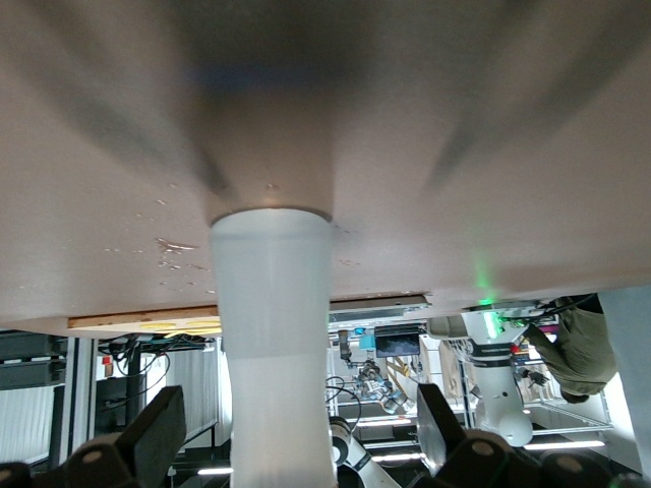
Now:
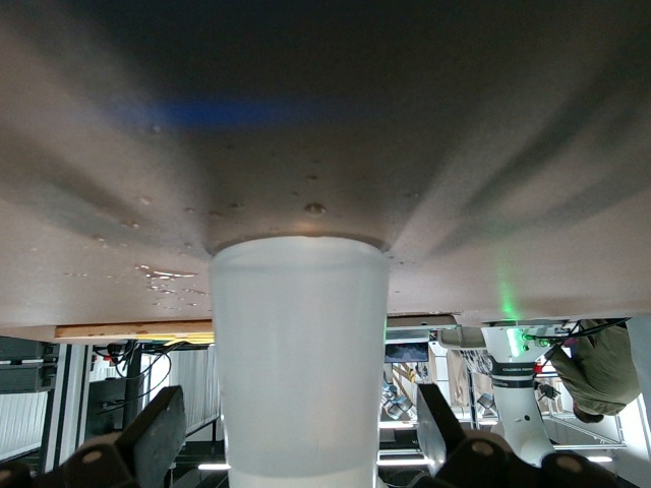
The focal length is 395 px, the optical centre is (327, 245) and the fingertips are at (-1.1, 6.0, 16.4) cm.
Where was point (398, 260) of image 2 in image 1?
[343, 229]
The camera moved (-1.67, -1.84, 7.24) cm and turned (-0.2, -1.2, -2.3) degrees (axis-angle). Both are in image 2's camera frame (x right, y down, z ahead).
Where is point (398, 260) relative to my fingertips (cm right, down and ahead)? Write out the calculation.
In image 1: (343, 229)
Lens distortion: small
Without the rotation = (343, 229) rotated by (0.2, 1.2, 2.3) degrees = (352, 228)
Shift in x = 352 - 398 = -46 px
Pixels from centre = 352 - 327 = 25 px
Depth = (focal length * move right - pixels from centre * move ahead) / shift = (395 * (-1.67) - 25 * 7.24) / (-46) = (-659.65 - 181) / (-46) = -840.65 / (-46) = 18.3 cm
Right of the camera = (x - centre x) * depth / focal length = (398 - 327) * 18.3 / 395 = 3.3 cm
Down from the camera = (y - centre y) * depth / focal length = (260 - 245) * 18.3 / 395 = 0.7 cm
From the fingertips = (right, down, depth) - fingertips = (3.3, 0.7, 18.3) - (-1.1, 6.0, 16.4) = (4.4, -5.3, 1.9) cm
Between the fingers? no
